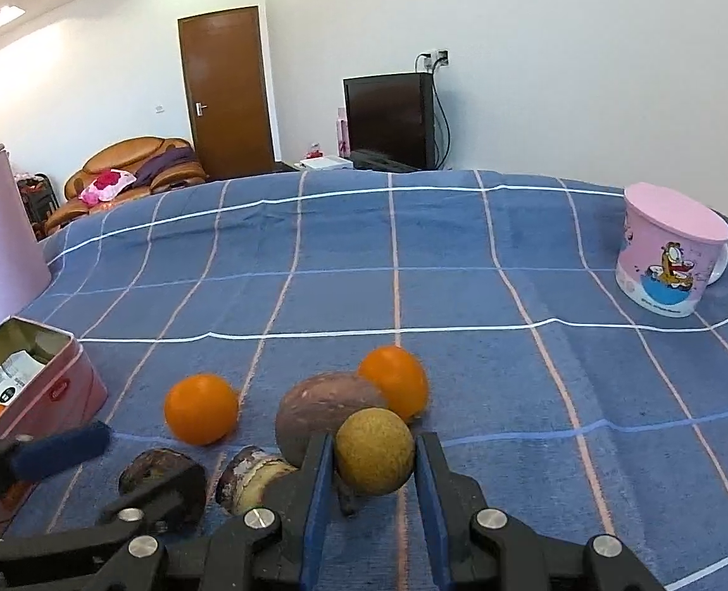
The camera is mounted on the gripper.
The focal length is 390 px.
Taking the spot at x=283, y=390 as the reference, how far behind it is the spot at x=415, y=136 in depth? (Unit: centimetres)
133.6
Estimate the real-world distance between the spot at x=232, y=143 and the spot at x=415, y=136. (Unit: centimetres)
307.6
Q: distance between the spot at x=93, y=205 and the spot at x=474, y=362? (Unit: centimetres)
346.3
